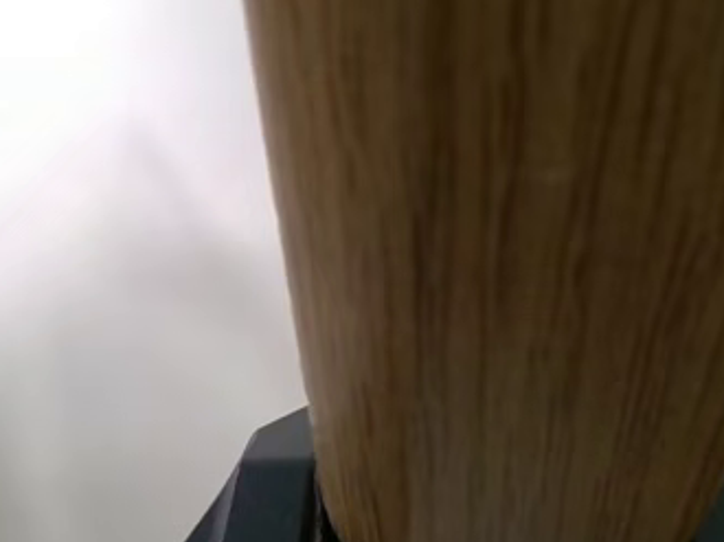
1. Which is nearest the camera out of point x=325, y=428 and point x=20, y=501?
Point x=325, y=428.
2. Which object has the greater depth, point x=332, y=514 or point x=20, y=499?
Point x=20, y=499.
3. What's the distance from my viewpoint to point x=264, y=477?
Approx. 2.7 in.
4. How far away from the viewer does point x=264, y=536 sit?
Approx. 2.5 in.
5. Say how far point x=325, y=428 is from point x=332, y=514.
Approx. 0.4 in.
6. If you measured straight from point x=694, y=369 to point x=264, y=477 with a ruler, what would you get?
Approx. 1.4 in.
